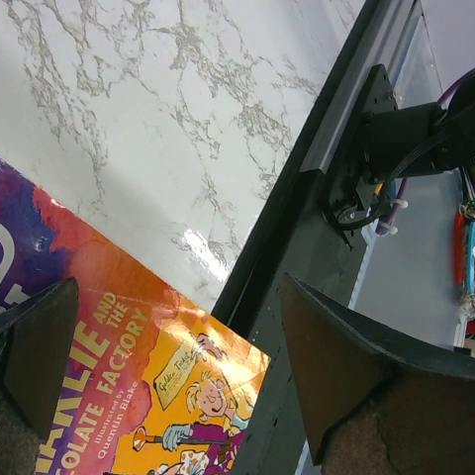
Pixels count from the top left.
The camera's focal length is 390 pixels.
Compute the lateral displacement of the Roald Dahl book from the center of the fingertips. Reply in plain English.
Probably 0.3 inches left.

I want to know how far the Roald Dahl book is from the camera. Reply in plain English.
The camera is 7.2 inches from the Roald Dahl book.

